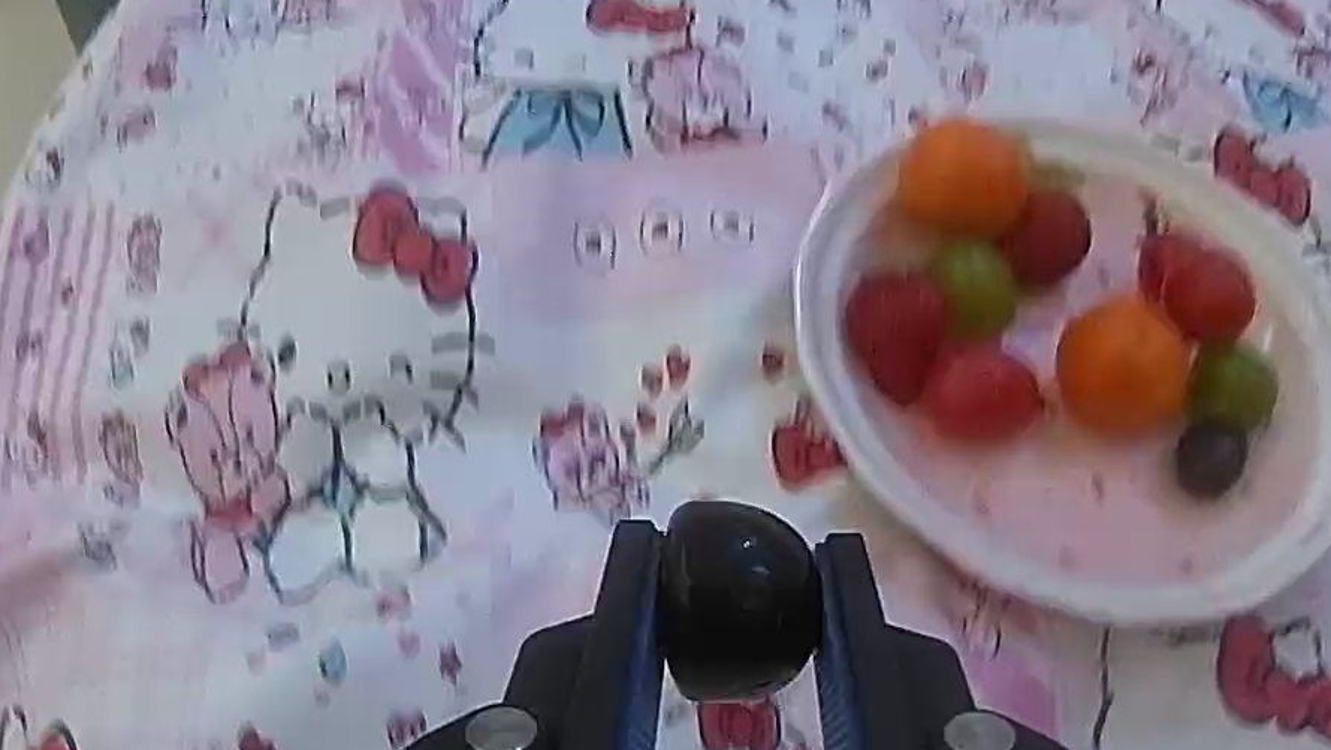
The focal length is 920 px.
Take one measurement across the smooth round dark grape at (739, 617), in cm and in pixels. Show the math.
Physical size ≈ 2.5 cm
Edge pixels: (739, 503), (739, 698)
Size in pixels = 698 − 503 = 195 px
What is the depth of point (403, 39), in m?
0.324
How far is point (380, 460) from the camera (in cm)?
24.6
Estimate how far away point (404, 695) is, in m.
0.188
